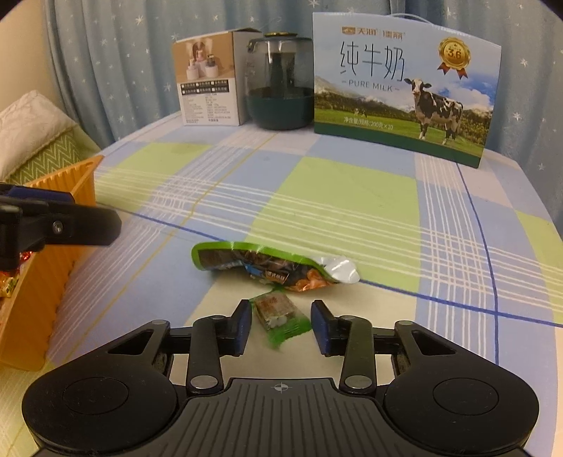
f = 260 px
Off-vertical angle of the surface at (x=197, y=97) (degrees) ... 3
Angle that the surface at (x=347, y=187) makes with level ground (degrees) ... 0
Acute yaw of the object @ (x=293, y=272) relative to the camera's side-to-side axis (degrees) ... 8
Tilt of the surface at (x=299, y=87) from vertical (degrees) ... 7
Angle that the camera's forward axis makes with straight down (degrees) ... 48
